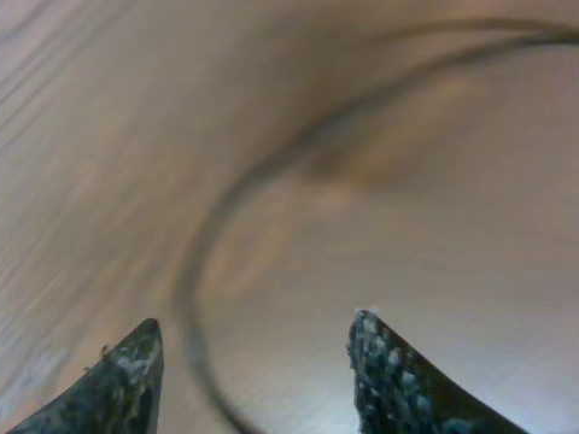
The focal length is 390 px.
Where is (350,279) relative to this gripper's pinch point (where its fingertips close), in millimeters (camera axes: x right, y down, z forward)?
(40, -3, 108)

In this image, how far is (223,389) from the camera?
0.214m

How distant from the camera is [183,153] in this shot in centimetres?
23.1

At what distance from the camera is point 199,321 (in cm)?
22.1

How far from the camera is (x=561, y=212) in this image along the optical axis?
0.182 metres

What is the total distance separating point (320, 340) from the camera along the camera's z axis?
0.203 m

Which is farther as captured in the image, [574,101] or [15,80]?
[15,80]

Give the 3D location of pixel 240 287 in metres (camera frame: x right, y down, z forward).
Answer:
(-0.027, 0.039, 0.216)

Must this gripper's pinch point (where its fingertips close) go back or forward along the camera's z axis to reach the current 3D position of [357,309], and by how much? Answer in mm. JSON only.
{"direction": "forward", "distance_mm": 105}

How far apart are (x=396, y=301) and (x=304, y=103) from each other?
0.372ft

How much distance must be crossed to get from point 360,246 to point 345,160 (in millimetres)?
45

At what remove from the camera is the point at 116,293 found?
0.236 metres

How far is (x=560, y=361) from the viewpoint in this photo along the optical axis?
0.178 meters

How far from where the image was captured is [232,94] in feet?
0.740

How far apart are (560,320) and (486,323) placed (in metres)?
0.028

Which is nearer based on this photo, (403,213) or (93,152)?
(403,213)

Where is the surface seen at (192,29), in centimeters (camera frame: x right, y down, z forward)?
(-6.0, -11.6, 23.6)

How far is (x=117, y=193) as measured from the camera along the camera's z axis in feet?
0.791

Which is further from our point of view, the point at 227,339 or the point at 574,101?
the point at 227,339

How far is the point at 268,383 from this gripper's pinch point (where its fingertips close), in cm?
12.7

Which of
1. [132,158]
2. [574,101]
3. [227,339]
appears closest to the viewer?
[574,101]

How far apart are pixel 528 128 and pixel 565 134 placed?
1.4 cm

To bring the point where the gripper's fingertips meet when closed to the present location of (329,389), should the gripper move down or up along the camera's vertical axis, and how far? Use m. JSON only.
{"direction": "down", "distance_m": 0.053}

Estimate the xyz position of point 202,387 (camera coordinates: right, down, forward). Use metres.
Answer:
(-0.050, 0.097, 0.218)

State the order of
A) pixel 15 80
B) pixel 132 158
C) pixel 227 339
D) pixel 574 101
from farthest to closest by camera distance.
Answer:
pixel 15 80 → pixel 132 158 → pixel 227 339 → pixel 574 101

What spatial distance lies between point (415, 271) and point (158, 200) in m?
0.150

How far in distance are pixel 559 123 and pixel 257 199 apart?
0.472ft
